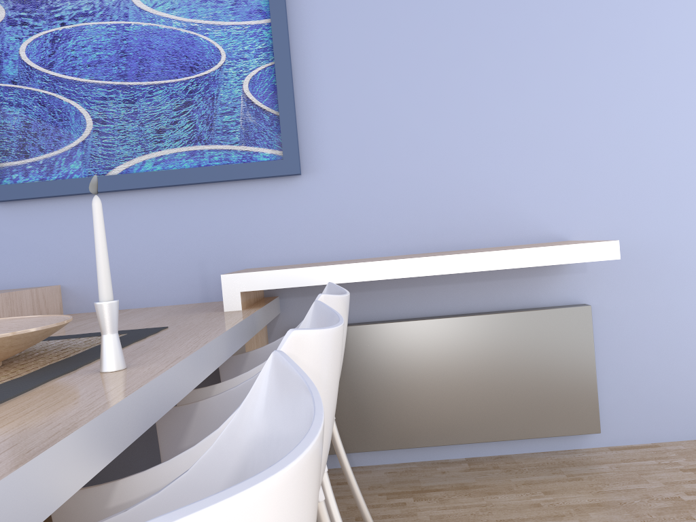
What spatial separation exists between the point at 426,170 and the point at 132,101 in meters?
1.19

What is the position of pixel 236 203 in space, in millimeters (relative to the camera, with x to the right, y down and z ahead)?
(-450, -231, 2427)

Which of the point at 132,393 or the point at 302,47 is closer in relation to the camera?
the point at 132,393

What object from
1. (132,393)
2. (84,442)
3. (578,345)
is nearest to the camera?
(84,442)

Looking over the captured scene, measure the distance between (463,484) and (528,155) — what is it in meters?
1.28

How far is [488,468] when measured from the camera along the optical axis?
7.58ft

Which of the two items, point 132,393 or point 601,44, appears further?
point 601,44

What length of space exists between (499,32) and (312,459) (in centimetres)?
231

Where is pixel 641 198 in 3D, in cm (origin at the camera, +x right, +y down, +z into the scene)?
(116, -25, 239)

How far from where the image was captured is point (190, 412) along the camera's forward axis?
1295 mm

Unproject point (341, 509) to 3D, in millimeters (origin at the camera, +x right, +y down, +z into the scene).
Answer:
(-22, 851, 2065)

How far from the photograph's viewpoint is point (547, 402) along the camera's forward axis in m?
2.35

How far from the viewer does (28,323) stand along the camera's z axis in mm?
1375

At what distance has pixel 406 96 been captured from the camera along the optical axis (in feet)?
7.87

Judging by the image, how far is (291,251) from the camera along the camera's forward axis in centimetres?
243

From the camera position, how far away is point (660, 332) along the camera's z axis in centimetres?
241

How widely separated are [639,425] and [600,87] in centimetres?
136

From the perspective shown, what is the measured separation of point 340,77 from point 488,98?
1.95 ft

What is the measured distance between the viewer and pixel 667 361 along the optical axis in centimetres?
241

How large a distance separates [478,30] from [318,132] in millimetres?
749

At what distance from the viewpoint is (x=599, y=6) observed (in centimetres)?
237

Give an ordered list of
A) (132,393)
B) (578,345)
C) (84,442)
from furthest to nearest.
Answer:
1. (578,345)
2. (132,393)
3. (84,442)
